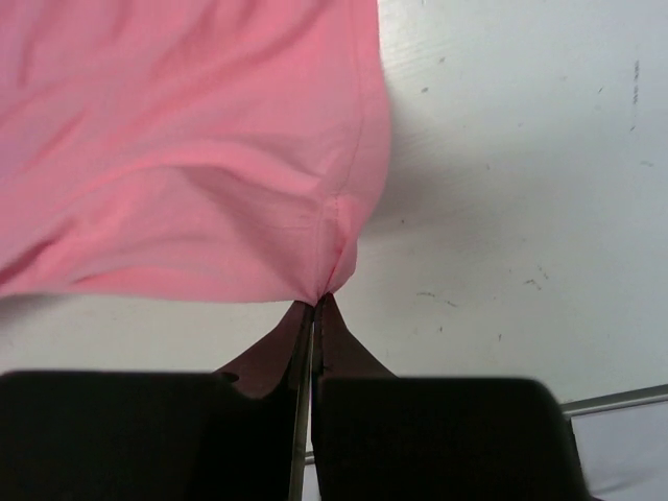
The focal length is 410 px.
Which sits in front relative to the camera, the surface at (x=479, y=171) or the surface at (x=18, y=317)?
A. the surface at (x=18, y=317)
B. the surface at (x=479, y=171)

B.

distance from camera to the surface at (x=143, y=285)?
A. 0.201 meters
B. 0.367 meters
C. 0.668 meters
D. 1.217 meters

B.

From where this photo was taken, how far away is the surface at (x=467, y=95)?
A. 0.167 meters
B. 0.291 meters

B.

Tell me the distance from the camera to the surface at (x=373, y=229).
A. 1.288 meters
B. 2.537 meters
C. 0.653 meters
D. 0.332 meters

D.

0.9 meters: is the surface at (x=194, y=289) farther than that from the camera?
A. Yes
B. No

B.

